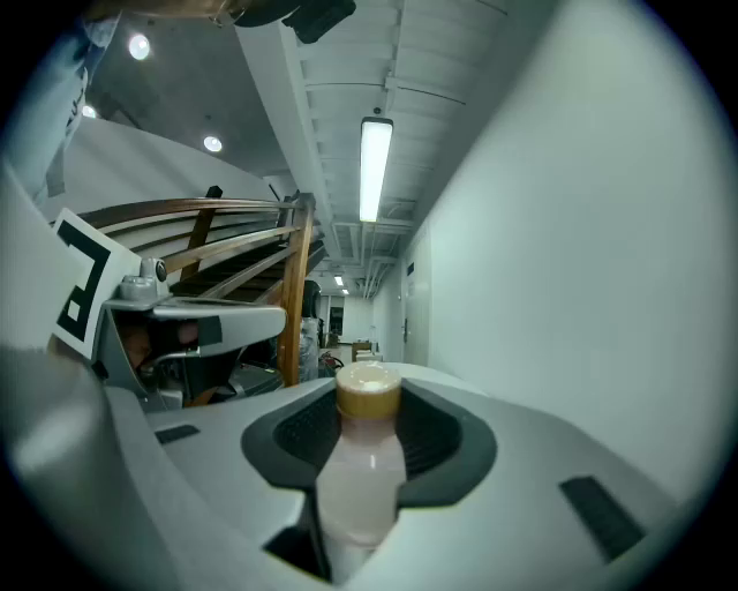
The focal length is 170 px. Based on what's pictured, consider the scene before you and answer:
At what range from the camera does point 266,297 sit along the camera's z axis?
1025 mm

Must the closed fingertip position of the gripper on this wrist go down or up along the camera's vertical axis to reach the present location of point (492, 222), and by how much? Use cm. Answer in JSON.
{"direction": "up", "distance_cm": 34.7}

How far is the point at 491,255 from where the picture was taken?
646 mm

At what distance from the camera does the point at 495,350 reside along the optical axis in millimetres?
587

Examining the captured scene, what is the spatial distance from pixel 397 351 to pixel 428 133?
227.1 cm

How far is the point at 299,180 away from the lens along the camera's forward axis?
1.211m

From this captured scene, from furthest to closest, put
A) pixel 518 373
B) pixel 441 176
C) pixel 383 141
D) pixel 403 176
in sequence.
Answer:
pixel 403 176
pixel 441 176
pixel 383 141
pixel 518 373

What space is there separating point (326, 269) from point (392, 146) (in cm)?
235.1

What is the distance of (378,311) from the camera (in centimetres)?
332.5

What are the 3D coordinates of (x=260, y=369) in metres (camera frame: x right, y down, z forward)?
(-0.646, 0.464, 0.870)

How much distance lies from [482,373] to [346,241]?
93.80 inches

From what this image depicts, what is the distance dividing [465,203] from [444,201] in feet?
0.905

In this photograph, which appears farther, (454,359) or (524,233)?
(454,359)

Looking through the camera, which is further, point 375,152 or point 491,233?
point 375,152

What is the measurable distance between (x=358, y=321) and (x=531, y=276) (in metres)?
3.326

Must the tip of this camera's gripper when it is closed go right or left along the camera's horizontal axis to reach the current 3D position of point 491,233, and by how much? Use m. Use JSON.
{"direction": "right", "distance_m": 0.528}

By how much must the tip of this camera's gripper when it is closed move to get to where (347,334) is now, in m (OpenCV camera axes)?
(-0.470, 0.862, 3.476)

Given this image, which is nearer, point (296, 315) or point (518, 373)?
point (518, 373)

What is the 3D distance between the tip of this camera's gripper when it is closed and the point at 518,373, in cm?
65.5

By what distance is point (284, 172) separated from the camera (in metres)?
2.918

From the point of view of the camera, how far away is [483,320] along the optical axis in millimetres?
680

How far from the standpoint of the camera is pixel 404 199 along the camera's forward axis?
5.465 ft

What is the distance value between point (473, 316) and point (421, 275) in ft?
2.618

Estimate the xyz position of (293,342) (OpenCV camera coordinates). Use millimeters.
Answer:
(-559, 375, 1178)

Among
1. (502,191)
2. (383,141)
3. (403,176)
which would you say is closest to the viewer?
(502,191)

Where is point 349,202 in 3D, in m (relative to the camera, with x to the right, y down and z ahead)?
(-0.219, -0.950, 1.752)

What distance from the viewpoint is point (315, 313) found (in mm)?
2267
